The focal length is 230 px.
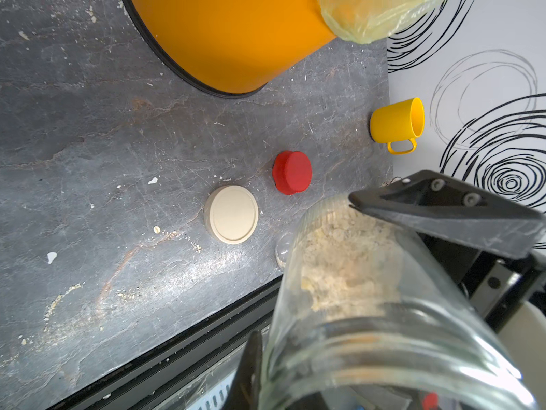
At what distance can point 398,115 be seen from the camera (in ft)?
1.685

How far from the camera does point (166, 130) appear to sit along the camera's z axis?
0.282m

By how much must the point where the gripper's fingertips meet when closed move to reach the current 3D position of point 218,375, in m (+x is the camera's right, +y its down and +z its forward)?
(-0.080, 0.184, 0.240)

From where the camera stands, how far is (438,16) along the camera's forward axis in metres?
0.567

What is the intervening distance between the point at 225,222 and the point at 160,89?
0.173 meters

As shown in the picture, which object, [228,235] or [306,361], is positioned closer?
[306,361]

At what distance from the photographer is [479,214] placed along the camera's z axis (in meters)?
0.102

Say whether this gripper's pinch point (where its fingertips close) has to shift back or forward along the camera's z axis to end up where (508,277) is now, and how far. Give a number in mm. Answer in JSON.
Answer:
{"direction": "forward", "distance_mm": 25}

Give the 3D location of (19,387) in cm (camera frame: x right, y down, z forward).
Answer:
(-23.6, 15.9, 20.9)

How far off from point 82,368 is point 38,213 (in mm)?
156

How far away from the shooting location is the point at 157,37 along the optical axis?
0.254 meters

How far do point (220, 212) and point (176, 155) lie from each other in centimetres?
8.7

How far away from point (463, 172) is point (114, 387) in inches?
31.70

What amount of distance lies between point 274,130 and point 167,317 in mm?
302

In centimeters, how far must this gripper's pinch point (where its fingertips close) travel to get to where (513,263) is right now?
13.3

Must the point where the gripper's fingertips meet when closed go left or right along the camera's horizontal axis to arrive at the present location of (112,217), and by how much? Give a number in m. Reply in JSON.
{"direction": "left", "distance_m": 0.176}

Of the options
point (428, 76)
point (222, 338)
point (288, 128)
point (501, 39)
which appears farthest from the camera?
point (428, 76)

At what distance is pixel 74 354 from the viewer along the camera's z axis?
0.234m

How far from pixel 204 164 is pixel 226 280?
0.531 feet

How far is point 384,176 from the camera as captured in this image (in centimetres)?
63.6

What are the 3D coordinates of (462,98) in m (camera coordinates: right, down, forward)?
(0.467, -0.244, 0.567)

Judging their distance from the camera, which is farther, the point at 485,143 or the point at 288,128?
the point at 485,143

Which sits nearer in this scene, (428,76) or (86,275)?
(86,275)

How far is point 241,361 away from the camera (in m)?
0.074

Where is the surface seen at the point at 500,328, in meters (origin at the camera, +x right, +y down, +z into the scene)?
(0.126, 0.064, 0.127)

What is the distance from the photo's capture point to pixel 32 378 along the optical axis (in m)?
0.214

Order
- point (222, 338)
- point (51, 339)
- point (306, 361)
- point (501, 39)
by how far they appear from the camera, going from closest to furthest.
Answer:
point (306, 361) < point (51, 339) < point (222, 338) < point (501, 39)
